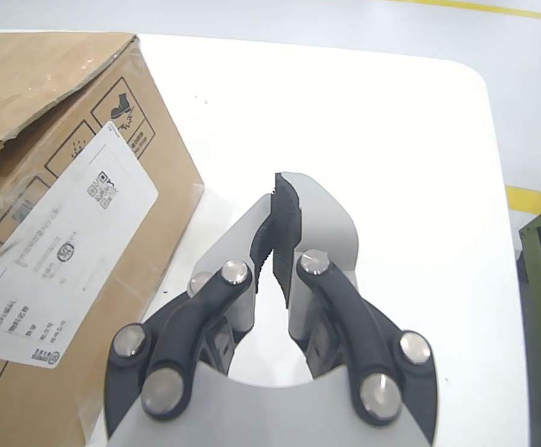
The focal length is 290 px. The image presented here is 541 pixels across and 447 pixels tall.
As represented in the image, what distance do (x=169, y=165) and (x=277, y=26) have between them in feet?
5.614

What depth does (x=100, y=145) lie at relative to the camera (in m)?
0.167

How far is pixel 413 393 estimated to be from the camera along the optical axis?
0.063 meters

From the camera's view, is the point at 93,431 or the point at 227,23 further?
the point at 227,23

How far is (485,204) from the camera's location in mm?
268

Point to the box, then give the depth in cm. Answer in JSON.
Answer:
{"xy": [41, 255], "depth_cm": 14.8}

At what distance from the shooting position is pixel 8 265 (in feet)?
0.433

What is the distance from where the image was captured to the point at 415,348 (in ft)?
0.227

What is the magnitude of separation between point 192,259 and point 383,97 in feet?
0.986

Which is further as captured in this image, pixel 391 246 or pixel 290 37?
pixel 290 37

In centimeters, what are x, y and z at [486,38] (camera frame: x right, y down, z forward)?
(115.9, -98.2, 134.9)

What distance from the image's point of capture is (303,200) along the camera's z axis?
103 millimetres

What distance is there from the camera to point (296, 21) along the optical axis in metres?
1.566

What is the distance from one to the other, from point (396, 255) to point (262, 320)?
13.0cm

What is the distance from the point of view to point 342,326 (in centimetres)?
7.3

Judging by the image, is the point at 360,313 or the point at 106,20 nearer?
the point at 360,313

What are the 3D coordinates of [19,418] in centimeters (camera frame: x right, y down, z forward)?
(-13.2, 10.3, 15.2)

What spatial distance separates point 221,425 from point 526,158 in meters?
1.386
